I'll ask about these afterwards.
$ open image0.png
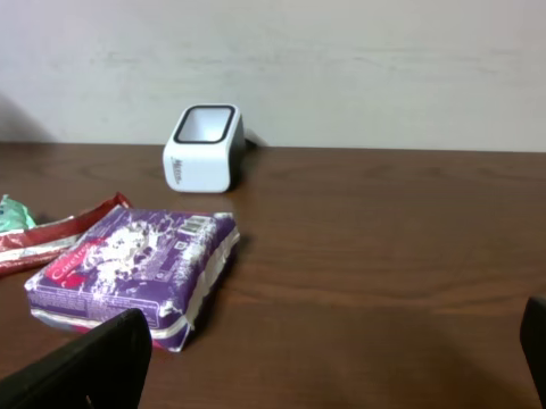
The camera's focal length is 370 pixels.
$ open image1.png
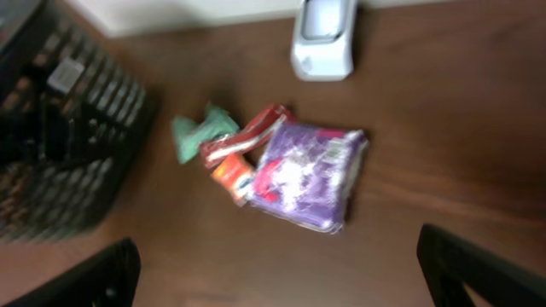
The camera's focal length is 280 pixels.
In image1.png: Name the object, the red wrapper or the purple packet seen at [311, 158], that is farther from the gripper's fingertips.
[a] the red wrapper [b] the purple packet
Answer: a
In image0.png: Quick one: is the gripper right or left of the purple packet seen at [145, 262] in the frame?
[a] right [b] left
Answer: a
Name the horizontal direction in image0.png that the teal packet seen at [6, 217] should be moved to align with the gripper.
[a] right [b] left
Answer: a
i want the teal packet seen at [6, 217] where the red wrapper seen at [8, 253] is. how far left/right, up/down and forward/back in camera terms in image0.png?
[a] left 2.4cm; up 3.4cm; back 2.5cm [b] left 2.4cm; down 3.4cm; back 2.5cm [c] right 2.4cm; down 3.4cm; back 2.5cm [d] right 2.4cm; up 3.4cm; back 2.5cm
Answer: c
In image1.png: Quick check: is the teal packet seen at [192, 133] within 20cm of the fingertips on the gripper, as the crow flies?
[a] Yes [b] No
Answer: b
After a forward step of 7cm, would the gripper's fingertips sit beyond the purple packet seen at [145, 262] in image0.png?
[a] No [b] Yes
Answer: a
